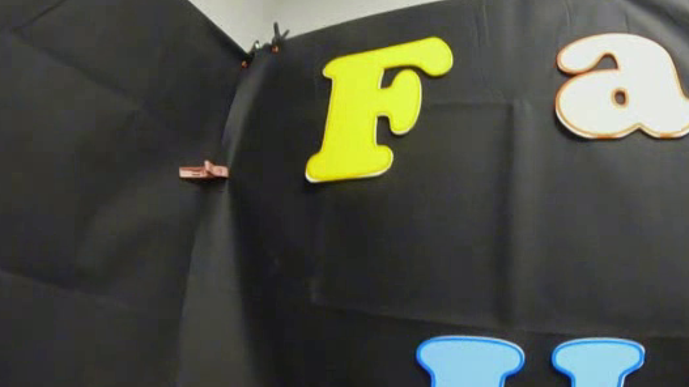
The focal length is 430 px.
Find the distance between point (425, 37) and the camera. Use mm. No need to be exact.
I'd estimate 762 millimetres.

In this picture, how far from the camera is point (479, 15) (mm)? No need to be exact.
720 millimetres or so.

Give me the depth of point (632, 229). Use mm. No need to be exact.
I'd estimate 469 millimetres.

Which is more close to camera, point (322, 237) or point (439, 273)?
Point (439, 273), I think.

